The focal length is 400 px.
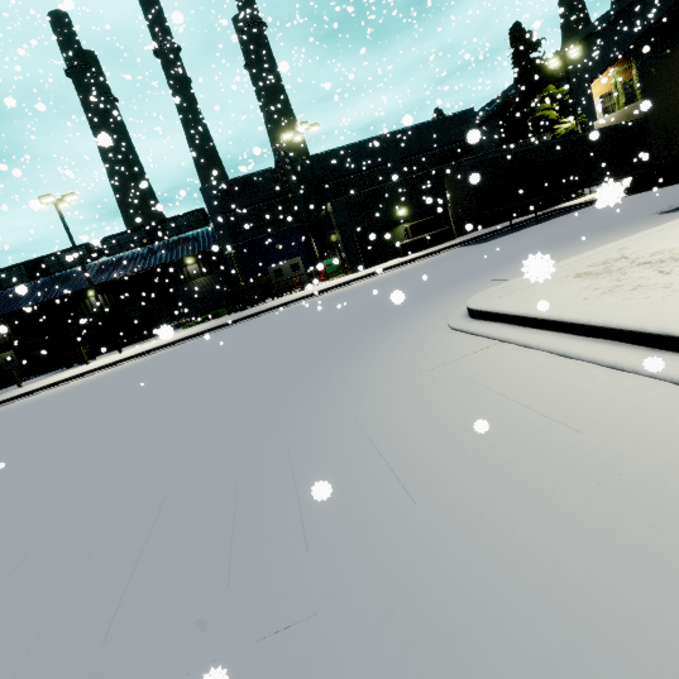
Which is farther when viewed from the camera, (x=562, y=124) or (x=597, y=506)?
(x=562, y=124)

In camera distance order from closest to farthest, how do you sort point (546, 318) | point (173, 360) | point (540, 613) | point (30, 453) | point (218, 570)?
point (540, 613), point (218, 570), point (546, 318), point (30, 453), point (173, 360)

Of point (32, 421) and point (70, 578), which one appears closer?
point (70, 578)

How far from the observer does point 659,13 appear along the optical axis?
3845cm

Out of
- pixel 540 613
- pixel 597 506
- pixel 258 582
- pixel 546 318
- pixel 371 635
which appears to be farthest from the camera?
pixel 546 318

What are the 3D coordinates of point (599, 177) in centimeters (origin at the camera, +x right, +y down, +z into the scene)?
(1409, -880, 2190)

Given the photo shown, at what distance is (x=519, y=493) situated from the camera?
108 inches

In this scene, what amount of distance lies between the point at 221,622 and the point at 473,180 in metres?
5.74

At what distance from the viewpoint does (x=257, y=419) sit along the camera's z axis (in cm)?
586

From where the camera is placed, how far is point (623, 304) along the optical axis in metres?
4.77

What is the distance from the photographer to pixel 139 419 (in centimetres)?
818

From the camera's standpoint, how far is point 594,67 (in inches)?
1740

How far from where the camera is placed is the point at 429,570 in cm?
237

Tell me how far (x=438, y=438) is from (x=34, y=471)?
7111mm

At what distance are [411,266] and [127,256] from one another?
2900 centimetres

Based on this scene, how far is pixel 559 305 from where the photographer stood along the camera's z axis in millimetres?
5538

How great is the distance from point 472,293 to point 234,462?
6.98 metres

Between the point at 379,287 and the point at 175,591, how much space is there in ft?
48.7

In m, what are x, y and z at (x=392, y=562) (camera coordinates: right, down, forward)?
(0.32, 1.35, 2.51)

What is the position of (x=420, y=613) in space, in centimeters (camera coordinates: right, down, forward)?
(41, 141, 213)

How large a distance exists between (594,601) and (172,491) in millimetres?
3952

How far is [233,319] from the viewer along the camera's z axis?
22780mm
